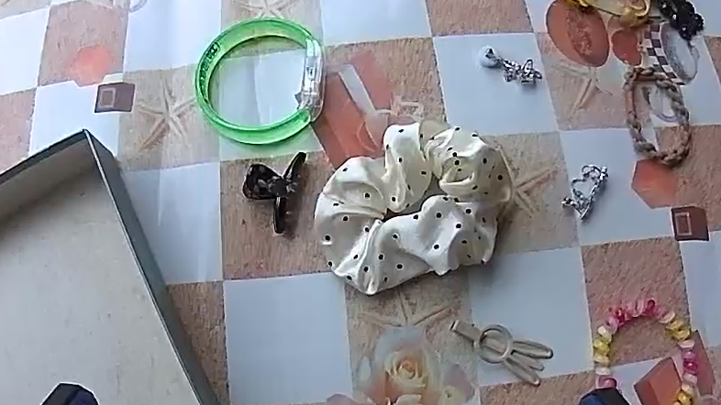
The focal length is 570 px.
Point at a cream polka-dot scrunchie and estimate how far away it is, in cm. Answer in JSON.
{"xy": [382, 239], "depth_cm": 26.7}
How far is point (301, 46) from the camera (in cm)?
32.3
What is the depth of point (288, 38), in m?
0.33
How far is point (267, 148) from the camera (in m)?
0.31
